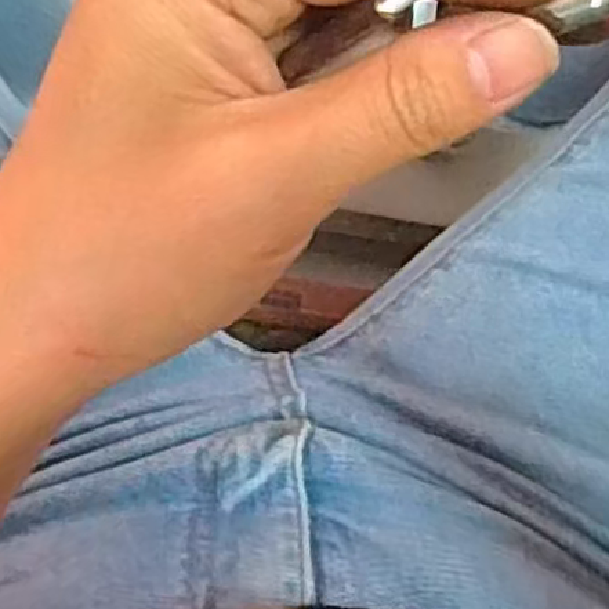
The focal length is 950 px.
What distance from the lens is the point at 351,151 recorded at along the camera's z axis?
0.15 meters

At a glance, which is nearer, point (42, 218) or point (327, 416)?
point (42, 218)

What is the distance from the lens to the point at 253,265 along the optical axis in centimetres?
15.1

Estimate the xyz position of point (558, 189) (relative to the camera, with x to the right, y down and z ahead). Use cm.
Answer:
(10.1, -4.5, 36.7)

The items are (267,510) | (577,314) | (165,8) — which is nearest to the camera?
(165,8)

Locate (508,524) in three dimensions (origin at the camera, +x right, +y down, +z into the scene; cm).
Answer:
(7.2, 7.5, 34.1)

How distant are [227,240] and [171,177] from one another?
0.51 inches

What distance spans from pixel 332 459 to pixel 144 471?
0.06m

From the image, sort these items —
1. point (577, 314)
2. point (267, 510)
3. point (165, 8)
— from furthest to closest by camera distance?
point (577, 314) > point (267, 510) > point (165, 8)

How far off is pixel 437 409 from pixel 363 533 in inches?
2.66

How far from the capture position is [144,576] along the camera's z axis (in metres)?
0.30

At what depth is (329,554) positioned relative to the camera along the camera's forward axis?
11.80 inches

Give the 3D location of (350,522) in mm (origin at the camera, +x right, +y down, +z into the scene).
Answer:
(15, 69, 317)

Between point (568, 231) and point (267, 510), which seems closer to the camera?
point (267, 510)

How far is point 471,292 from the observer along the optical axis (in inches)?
14.56

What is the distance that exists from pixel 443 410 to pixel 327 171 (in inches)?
9.11

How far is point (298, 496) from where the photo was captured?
0.31m

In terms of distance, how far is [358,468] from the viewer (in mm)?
330

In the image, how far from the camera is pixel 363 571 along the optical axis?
0.30 metres

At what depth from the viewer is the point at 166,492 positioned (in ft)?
1.07

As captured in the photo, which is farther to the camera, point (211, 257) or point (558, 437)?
point (558, 437)

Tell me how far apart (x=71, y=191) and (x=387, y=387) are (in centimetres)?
24.0

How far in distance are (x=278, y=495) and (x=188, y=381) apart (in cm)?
7.3
